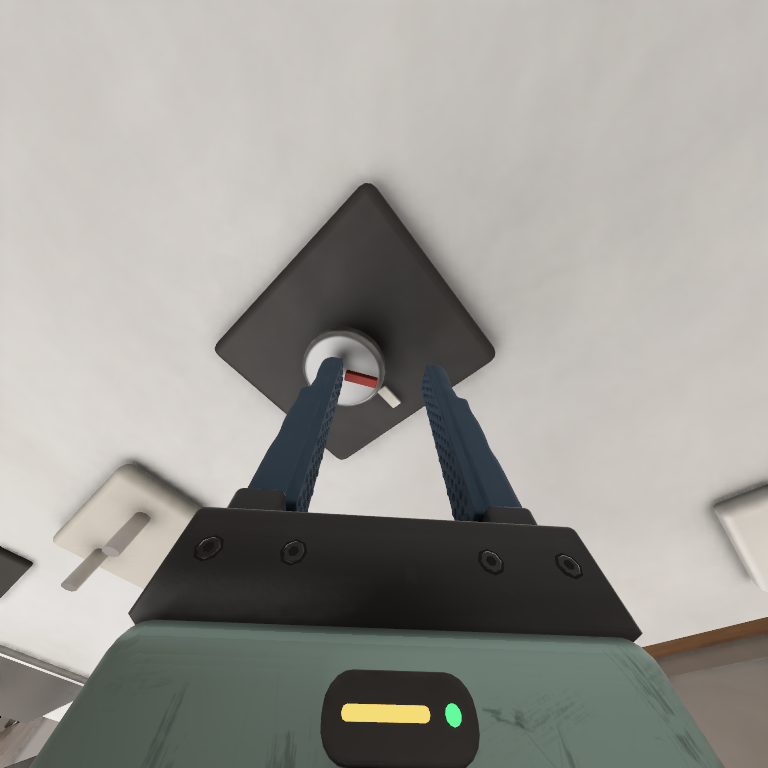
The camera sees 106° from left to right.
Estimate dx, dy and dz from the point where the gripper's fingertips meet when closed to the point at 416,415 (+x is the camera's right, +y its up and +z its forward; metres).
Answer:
(0.028, -0.032, 0.074)

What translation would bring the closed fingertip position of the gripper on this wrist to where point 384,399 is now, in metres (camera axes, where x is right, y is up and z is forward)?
(0.001, -0.018, 0.051)

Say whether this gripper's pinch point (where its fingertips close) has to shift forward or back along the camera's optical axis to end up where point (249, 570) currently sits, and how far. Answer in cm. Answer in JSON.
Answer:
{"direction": "back", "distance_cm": 11.9}

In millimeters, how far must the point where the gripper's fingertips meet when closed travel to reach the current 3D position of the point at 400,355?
39

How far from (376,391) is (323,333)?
48 millimetres

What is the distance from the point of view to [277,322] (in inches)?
7.72

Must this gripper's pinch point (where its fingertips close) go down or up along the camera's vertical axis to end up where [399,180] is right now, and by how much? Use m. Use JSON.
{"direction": "up", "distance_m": 0.114}

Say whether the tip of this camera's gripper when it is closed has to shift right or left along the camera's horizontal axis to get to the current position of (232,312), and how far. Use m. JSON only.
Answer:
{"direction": "left", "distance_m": 0.111}

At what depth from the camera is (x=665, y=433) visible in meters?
0.236

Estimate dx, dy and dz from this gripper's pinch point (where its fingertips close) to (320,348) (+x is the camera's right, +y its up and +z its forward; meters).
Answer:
(-0.037, 0.015, 0.002)

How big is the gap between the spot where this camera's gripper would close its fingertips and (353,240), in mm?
82

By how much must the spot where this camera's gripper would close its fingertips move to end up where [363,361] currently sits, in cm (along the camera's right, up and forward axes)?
(-1.2, 0.8, 0.4)

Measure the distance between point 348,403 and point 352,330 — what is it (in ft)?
0.156

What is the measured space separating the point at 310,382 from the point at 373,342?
0.156 feet

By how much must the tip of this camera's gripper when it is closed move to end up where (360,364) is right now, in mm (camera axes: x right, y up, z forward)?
(-14, 6, 5)

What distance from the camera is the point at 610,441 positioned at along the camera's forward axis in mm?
243

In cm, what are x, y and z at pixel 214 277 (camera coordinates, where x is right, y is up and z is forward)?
(-11.8, 7.4, 19.9)

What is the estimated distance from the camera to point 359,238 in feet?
0.557

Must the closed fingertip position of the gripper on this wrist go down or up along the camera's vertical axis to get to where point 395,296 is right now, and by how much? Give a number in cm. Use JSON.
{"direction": "up", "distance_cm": 5.1}

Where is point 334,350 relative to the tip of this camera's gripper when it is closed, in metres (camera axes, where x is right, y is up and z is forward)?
(-0.029, 0.014, 0.002)
